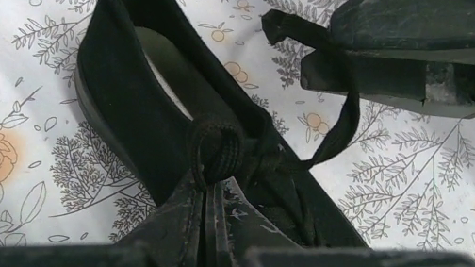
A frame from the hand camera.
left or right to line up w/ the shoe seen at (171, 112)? Looks like left.
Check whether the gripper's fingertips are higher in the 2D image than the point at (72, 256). Yes.
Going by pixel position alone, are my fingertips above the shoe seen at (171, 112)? No.
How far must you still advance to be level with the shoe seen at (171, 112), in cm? Something like 2.4 cm.
